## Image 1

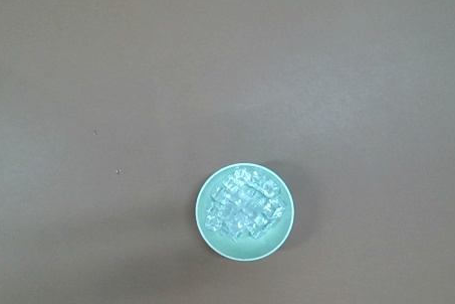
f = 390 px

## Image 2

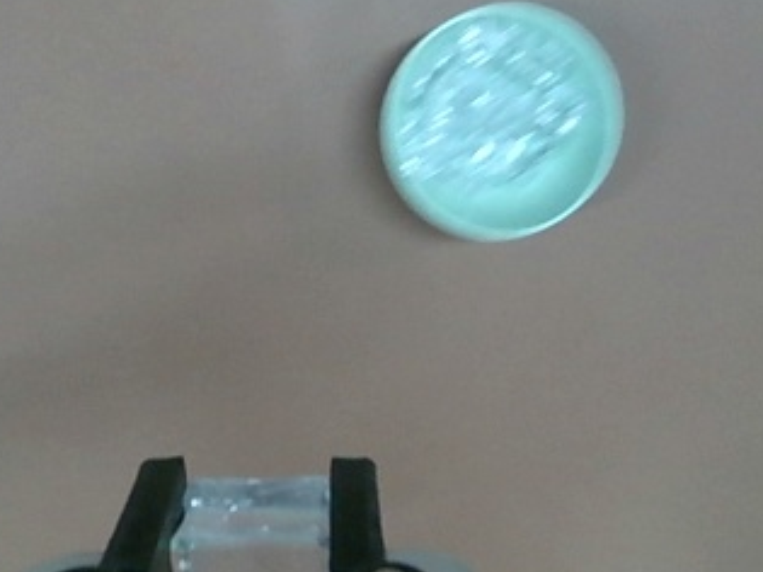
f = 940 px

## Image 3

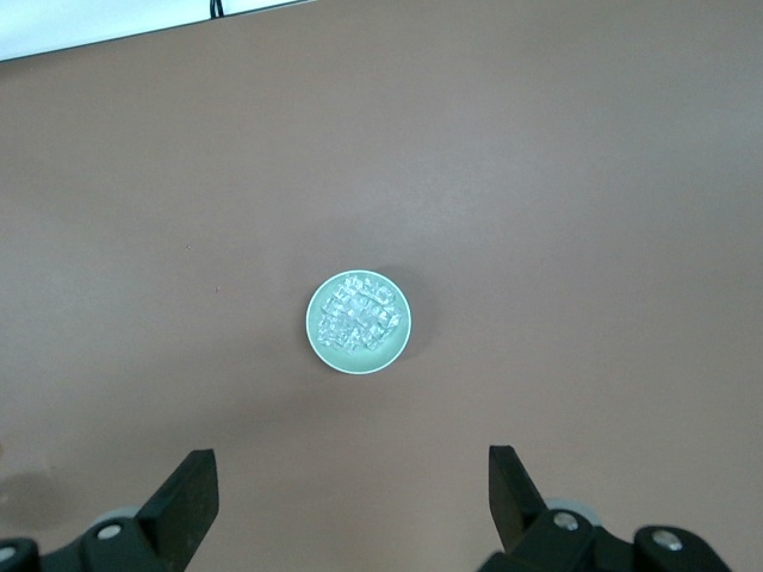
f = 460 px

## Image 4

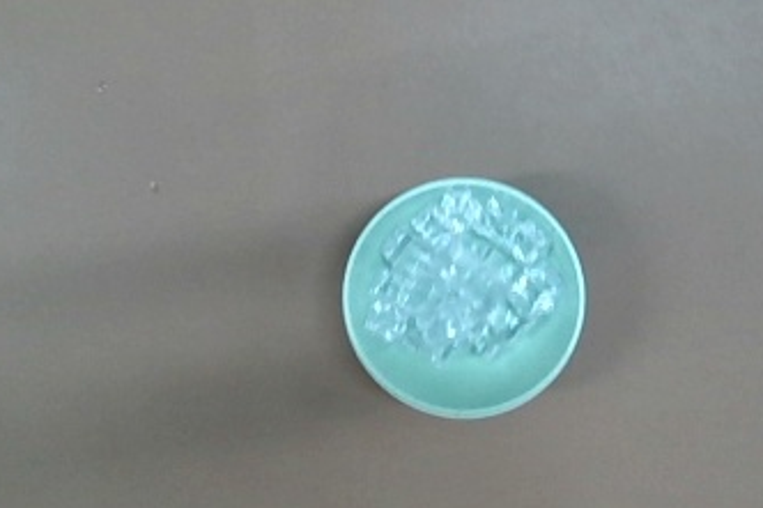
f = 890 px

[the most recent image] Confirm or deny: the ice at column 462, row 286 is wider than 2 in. yes
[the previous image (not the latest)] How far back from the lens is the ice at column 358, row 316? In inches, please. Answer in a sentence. The ice at column 358, row 316 sits 24.2 in from the camera.
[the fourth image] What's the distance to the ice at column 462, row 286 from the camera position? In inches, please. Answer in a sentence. The camera sees the ice at column 462, row 286 at a depth of 20.4 in.
